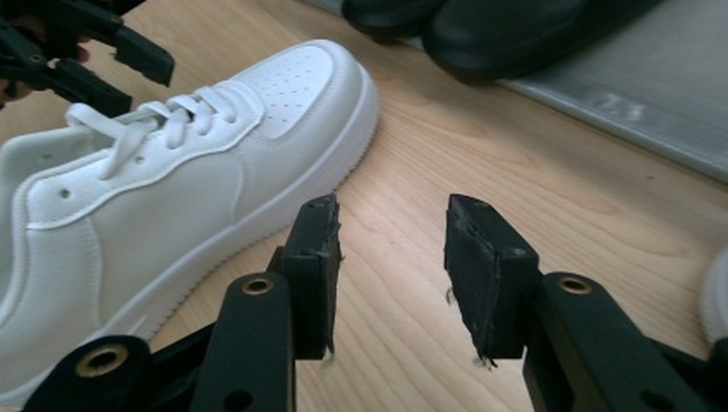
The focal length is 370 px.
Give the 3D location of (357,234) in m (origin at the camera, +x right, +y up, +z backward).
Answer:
(-0.003, -0.017, -0.221)

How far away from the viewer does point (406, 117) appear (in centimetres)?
26.0

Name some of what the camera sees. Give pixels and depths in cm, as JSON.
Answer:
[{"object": "sneaker", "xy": [172, 181], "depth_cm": 17.6}]

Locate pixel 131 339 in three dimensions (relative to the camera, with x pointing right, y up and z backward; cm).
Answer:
(-3.8, -2.2, -6.0)

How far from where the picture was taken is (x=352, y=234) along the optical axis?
222 mm

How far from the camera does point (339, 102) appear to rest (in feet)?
0.710

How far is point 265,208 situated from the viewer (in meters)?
0.211

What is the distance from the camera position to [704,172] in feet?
0.616

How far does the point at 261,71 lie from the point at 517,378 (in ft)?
0.702

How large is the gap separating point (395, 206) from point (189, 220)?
0.373 feet

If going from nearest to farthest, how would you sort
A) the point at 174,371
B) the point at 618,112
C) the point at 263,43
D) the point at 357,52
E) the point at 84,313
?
1. the point at 174,371
2. the point at 84,313
3. the point at 618,112
4. the point at 357,52
5. the point at 263,43

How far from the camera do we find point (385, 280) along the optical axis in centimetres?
20.2

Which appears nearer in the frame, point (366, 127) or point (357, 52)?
point (366, 127)

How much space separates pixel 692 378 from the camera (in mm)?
60

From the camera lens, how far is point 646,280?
171 mm

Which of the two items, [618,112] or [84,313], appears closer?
[84,313]

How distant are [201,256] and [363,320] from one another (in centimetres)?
9.6

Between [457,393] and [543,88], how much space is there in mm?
187
